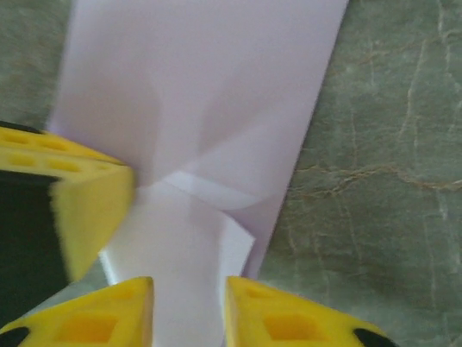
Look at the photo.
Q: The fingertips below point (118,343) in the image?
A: No.
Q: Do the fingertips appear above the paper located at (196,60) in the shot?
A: No.
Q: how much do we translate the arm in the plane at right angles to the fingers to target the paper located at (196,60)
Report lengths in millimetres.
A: 2 millimeters to the right and 54 millimeters up.
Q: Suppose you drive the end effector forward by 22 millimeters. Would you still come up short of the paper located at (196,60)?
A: yes
